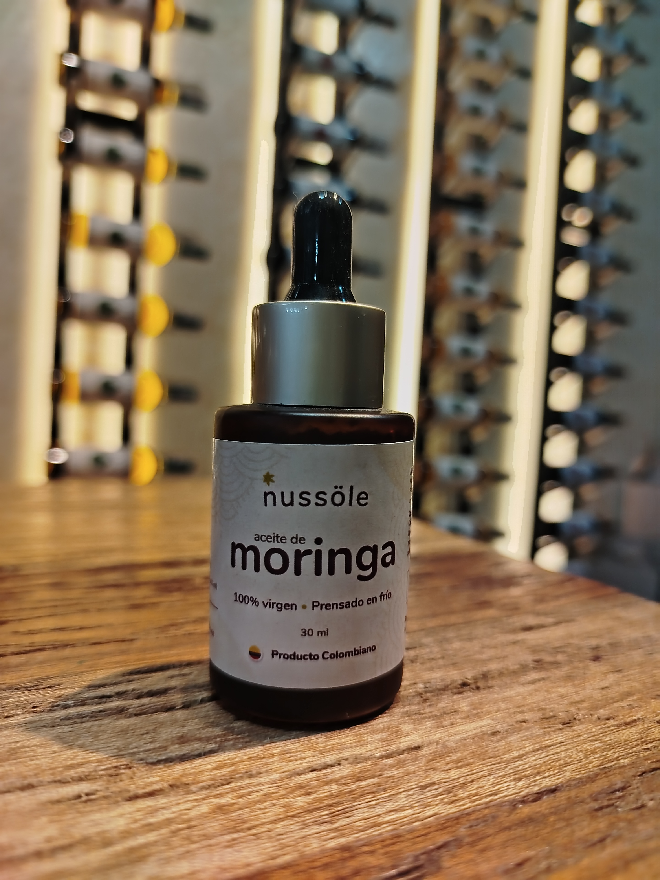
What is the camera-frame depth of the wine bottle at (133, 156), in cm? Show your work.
Edges: (62, 137), (206, 173)
True span across the line of sight: about 31.8 cm
Apparent span = sqrt((206 - 62)^2 + (173 - 137)^2) = 148 px
Focal length: about 610 px
Distance = focal length * true span / apparent span = 610 * 31.8 / 148 = 131.1 cm
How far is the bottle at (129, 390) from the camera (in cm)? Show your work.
Edges: (60, 390), (197, 390)
True span across the line of sight: about 29.8 cm
Apparent span = 197 - 60 = 137 px
Distance = focal length * true span / apparent span = 610 * 29.8 / 137 = 132.7 cm
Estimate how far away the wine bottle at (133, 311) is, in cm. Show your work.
Edges: (62, 314), (200, 318)
True span across the line of sight: about 30.1 cm
Apparent span = sqrt((200 - 62)^2 + (318 - 314)^2) = 138 px
Distance = focal length * true span / apparent span = 610 * 30.1 / 138 = 133.1 cm
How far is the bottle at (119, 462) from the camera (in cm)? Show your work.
Edges: (51, 464), (191, 461)
True span across the line of sight: about 30.7 cm
Apparent span = sqrt((191 - 51)^2 + (464 - 461)^2) = 140 px
Distance = focal length * true span / apparent span = 610 * 30.7 / 140 = 133.8 cm
